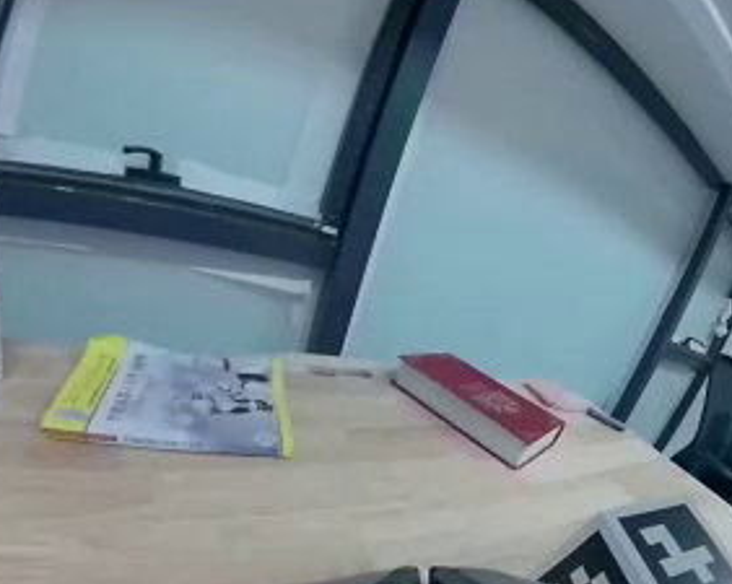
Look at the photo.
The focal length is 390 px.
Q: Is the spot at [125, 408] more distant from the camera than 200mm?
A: yes
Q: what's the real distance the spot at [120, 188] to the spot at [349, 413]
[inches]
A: 26.8in
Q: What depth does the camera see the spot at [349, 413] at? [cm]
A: 54.0cm
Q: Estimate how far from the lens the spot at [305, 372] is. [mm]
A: 629mm
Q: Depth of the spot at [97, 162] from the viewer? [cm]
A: 78.9cm
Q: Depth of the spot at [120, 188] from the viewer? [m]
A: 0.785m
